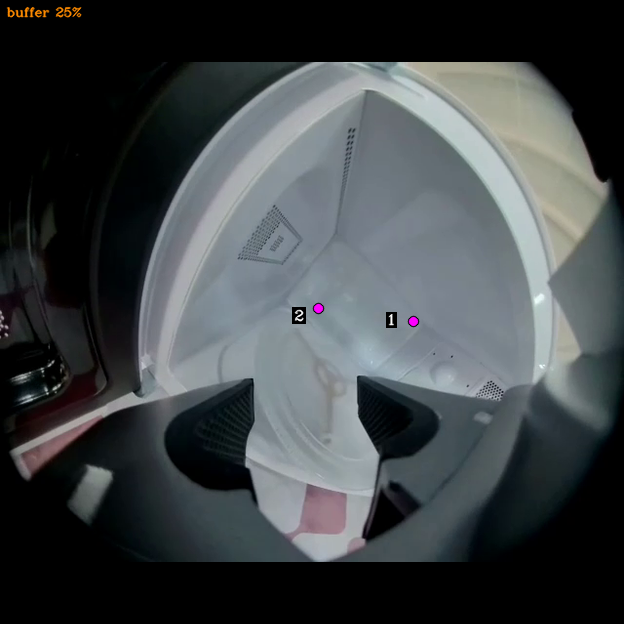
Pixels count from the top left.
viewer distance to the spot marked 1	0.27 m.
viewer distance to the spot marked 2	0.31 m.
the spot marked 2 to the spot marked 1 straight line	0.21 m.
